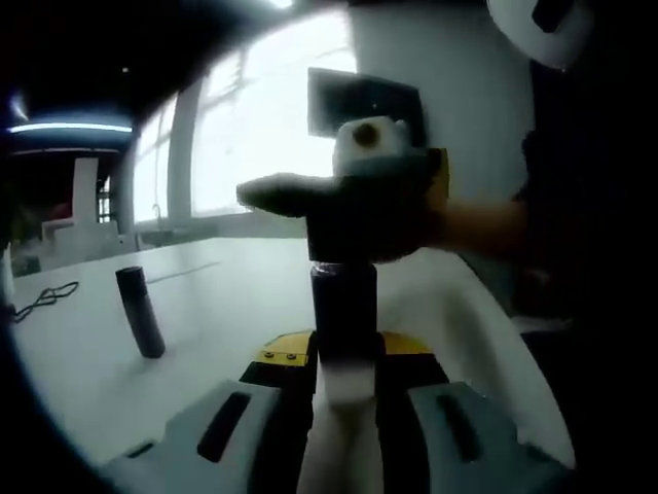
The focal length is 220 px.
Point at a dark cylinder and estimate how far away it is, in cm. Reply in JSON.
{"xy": [343, 287], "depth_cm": 9.6}
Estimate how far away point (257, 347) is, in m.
0.172
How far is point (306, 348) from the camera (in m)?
0.095
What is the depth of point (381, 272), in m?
0.400
